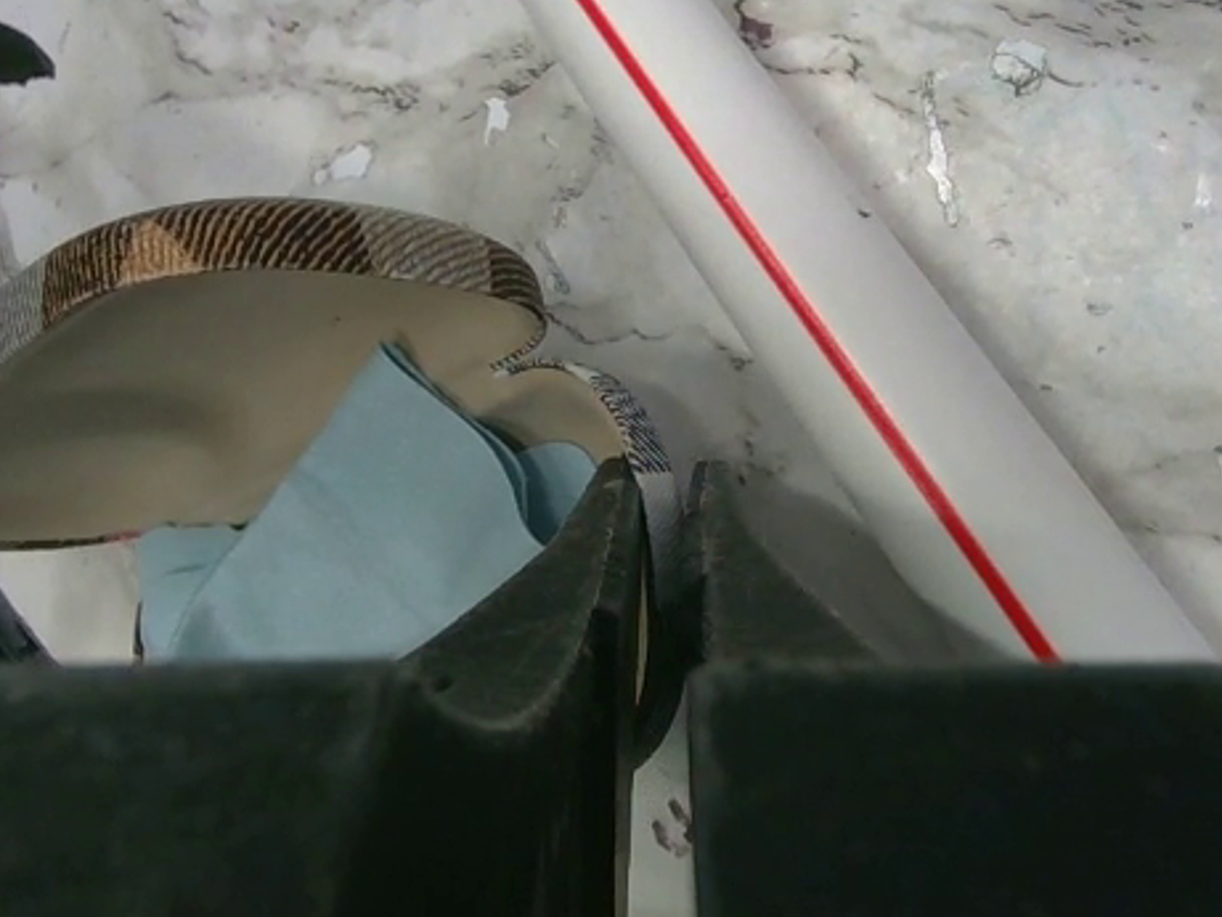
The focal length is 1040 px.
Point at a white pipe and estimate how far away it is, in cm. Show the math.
Location: (740, 186)
Endpoints: (686, 248), (820, 144)
Apparent size = √((820 - 686)² + (248 - 144)²) = 170 px
Physical size ≈ 2.3 cm
Distance from the camera = focal length · physical size / apparent size = 1040 · 2.3 / 170 = 14.1 cm
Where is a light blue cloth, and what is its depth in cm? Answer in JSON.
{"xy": [369, 531], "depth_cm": 17.0}
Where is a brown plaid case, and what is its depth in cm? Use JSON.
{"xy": [237, 253], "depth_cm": 10.6}
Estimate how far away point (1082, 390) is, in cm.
14.1
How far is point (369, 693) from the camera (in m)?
0.04
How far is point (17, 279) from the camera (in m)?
0.12
